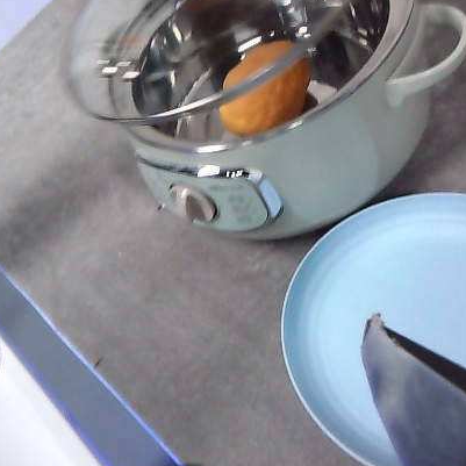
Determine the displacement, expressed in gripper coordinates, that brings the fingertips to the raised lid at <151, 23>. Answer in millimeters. You'd move 27mm to the left, 76mm up and 393mm forward.
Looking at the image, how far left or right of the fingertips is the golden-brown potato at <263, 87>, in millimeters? 62mm to the right or so.
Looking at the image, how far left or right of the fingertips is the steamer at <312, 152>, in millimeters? 87mm to the right or so.
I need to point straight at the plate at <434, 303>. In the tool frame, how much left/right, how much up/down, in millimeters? To line the gripper up with the plate at <434, 303> in its own frame, it should move 176mm to the right and 107mm down.
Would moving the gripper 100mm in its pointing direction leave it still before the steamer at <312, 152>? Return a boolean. True
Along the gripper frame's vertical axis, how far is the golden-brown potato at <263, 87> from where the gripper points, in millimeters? Move the gripper 30mm up.
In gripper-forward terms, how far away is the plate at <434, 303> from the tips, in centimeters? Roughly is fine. 21cm along the approach axis.
